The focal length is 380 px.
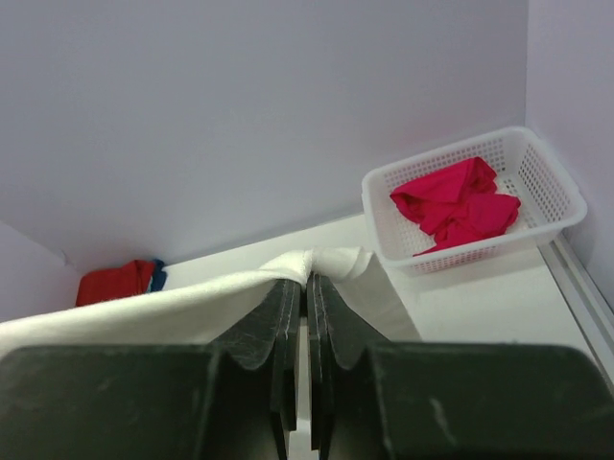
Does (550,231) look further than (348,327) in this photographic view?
Yes

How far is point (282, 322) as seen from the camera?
0.299 ft

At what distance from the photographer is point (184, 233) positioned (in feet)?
3.203

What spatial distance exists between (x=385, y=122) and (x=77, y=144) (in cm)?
61.7

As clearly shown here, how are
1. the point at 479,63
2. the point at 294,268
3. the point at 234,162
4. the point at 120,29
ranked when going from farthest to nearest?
the point at 234,162 > the point at 479,63 > the point at 120,29 > the point at 294,268

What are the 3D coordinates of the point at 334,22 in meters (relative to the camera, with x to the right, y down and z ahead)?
(0.046, -0.328, 0.596)

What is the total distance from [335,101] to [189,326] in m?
0.617

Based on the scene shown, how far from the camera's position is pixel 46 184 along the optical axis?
827 millimetres

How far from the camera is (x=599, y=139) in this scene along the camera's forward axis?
0.527 metres

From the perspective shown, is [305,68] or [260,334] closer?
[260,334]

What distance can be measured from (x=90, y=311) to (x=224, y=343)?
12.7cm

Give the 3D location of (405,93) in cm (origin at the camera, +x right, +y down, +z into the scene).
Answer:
(18.6, -25.1, 69.8)

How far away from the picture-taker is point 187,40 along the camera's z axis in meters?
0.605

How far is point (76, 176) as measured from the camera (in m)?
0.814

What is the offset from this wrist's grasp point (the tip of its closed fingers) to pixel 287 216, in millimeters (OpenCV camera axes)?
(-41, -50, 791)

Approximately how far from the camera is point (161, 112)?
707mm

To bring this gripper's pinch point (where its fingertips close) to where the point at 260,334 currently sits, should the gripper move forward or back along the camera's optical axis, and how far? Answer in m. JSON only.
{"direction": "back", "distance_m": 0.067}

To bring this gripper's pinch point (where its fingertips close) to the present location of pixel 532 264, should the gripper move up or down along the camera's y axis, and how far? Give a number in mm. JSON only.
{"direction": "down", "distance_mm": 46}

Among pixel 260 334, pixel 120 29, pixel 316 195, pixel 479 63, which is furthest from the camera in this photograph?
pixel 316 195

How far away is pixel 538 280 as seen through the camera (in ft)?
2.142

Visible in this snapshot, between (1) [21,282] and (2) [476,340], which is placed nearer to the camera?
(2) [476,340]

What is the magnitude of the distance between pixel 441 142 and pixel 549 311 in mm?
381

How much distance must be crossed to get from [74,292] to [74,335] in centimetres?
104.7

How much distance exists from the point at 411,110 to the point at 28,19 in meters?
0.650

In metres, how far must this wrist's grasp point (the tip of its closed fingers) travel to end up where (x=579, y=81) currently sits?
0.590

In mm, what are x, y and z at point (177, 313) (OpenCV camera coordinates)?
(-55, 37, 162)

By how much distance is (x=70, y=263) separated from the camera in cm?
105.4
